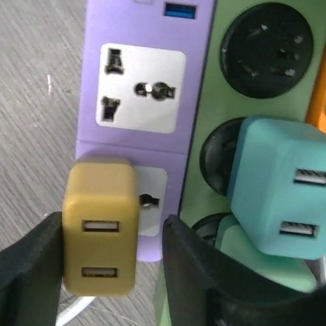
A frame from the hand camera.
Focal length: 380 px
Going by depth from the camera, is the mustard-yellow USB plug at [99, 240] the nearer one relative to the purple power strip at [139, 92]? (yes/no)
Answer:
yes
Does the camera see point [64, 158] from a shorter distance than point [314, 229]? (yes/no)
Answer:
no
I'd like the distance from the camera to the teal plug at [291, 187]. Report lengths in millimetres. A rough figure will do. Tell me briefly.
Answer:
122 millimetres from the camera.
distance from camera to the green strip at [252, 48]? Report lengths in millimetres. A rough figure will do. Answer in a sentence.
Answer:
I'd say 154 millimetres.
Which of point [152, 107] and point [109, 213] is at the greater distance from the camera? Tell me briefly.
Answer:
point [152, 107]
